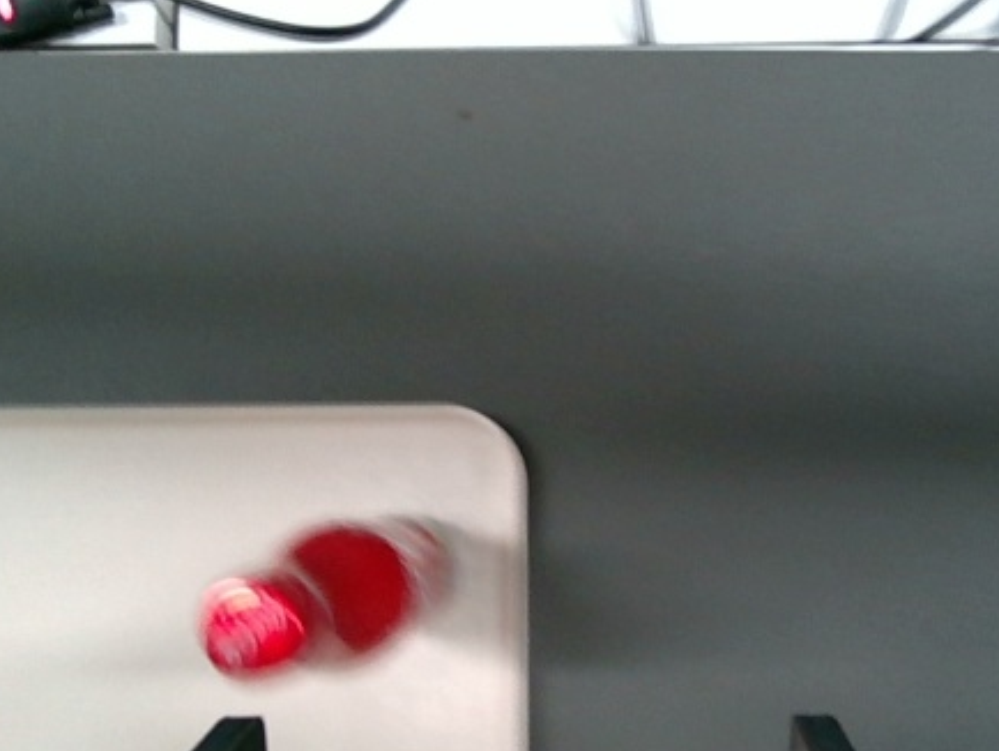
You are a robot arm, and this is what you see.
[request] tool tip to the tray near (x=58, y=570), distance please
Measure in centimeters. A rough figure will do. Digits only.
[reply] 35
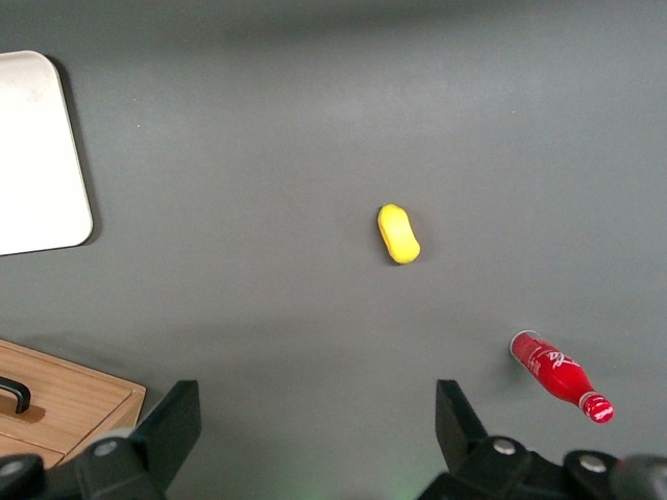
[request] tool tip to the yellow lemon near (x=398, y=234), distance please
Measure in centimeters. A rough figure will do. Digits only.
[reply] 40
